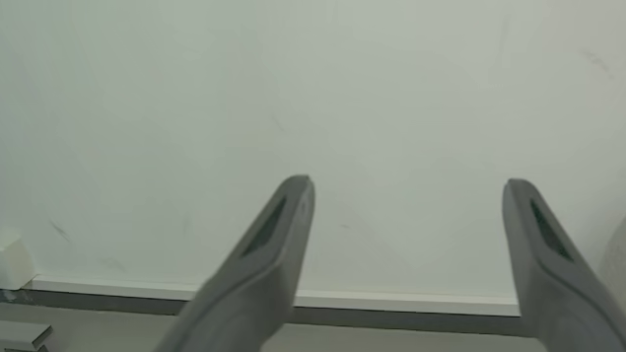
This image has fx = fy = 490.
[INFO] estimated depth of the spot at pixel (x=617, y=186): 563 millimeters.
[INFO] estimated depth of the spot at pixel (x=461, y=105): 595 millimeters.
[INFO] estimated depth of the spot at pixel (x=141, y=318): 981 millimeters.
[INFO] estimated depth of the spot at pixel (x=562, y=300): 72 millimeters.
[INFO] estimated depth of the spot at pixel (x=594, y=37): 500 millimeters.
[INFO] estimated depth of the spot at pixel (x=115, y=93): 786 millimeters.
